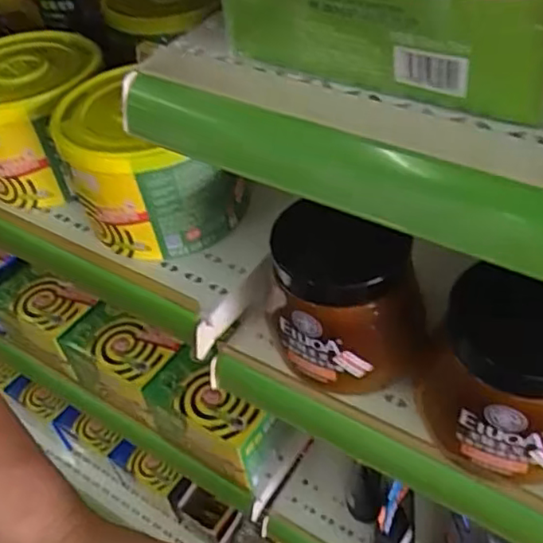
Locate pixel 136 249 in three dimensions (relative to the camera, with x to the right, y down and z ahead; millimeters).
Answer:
(-108, -18, 498)

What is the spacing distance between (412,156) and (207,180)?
0.25m

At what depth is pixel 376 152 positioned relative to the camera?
0.25 m

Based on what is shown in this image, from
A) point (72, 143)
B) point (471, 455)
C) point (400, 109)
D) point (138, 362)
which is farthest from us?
point (138, 362)

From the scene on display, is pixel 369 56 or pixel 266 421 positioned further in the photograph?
pixel 266 421

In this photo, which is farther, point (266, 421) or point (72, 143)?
point (266, 421)

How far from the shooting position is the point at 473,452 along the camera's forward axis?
373mm

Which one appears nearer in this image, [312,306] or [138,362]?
[312,306]

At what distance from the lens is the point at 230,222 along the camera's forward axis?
513mm

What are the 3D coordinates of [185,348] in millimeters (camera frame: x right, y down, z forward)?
(-98, 87, 706)

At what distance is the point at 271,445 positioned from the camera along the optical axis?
2.308 feet

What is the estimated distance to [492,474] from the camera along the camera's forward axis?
0.38m

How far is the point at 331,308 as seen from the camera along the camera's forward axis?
0.38m

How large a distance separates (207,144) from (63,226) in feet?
0.95

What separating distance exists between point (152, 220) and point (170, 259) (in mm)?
40

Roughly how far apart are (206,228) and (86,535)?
0.25 metres

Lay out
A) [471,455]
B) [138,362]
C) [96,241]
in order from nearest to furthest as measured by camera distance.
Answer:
[471,455] → [96,241] → [138,362]

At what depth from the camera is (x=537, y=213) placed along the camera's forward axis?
0.22 meters

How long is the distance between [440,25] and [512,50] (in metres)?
0.03

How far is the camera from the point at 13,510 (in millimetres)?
327

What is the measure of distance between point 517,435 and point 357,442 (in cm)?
12.0

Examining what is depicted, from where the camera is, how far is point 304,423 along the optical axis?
452 mm

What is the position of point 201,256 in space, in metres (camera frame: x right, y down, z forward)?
(-0.057, -0.012, 0.503)
